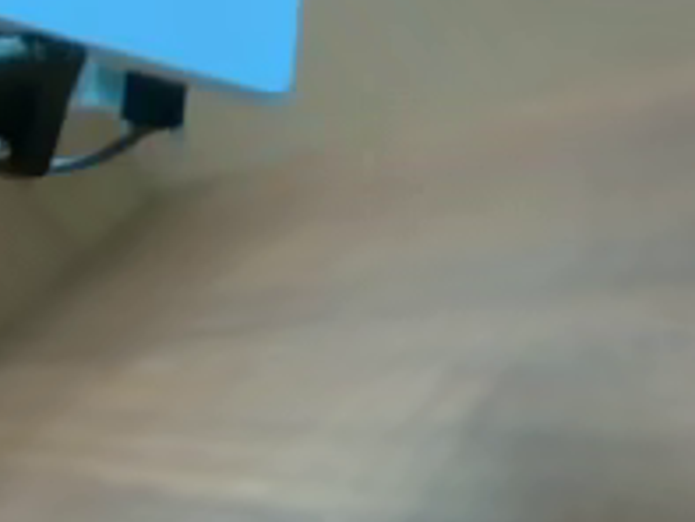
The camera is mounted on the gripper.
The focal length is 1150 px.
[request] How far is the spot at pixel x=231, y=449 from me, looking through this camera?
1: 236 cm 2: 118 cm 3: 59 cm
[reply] 3
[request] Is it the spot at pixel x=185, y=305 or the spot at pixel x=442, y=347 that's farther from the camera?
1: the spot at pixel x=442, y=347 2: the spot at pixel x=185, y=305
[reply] 2
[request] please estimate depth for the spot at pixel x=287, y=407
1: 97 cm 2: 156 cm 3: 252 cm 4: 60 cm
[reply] 4
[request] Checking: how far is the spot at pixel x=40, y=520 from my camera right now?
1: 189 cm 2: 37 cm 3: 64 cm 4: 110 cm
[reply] 3
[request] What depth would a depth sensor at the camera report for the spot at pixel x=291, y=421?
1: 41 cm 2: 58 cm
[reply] 2
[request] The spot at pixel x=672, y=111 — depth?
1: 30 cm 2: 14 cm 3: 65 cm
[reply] 3
